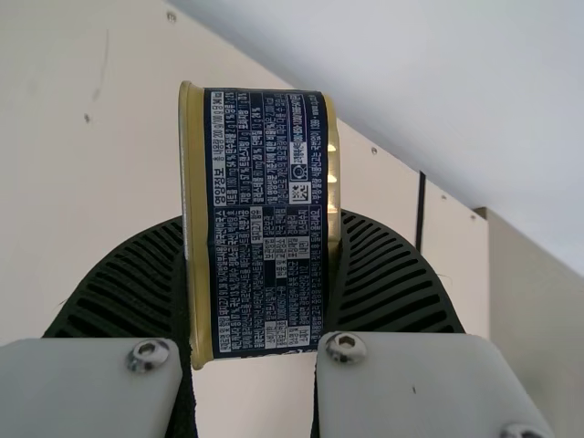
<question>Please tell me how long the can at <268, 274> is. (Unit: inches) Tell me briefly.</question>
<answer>Tip to tip, the can at <268, 274> measures about 3.1in.</answer>
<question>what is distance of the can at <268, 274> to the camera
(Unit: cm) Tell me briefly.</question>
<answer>Measured from the camera, the can at <268, 274> is 10.6cm away.</answer>
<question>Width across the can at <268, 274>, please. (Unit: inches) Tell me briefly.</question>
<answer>The can at <268, 274> is roughly 1.8in across.</answer>
